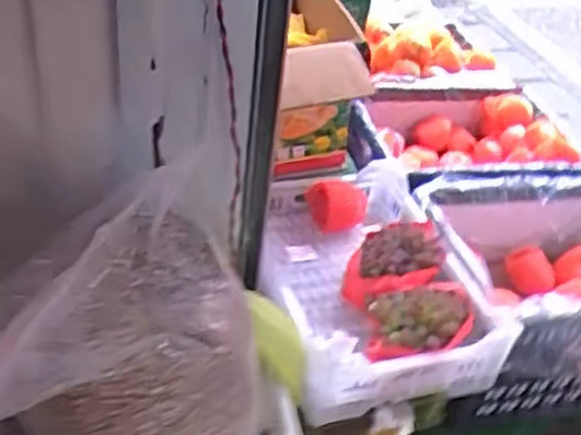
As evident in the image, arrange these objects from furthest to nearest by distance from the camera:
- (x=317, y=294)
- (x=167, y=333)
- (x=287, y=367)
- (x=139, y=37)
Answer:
1. (x=317, y=294)
2. (x=287, y=367)
3. (x=139, y=37)
4. (x=167, y=333)

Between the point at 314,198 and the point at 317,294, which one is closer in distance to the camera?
the point at 317,294

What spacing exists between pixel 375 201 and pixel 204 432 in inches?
28.66

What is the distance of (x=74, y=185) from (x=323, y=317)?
0.498 meters

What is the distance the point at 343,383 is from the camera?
102.8 cm

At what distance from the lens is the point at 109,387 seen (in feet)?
2.250

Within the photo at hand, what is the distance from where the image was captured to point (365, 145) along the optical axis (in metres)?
1.535

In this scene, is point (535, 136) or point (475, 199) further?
point (535, 136)

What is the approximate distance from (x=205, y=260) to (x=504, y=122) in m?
1.147

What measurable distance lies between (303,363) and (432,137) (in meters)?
0.890

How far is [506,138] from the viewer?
1692 millimetres

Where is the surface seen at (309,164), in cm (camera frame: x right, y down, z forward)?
(3.6, -10.2, 140.2)

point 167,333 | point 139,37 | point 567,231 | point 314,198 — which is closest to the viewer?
point 167,333

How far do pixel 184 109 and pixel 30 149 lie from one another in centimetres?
17.6

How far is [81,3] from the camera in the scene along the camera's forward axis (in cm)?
72.9

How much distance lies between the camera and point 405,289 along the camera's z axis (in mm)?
1161

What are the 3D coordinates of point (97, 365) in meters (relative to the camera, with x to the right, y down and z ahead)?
(-0.175, 0.134, 0.675)

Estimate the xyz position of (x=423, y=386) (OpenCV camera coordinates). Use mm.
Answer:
(201, 253, 1109)

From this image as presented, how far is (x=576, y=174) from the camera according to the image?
151.6cm

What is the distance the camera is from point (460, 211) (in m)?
1.440

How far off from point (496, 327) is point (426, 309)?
116 mm

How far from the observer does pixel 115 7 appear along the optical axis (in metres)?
0.736
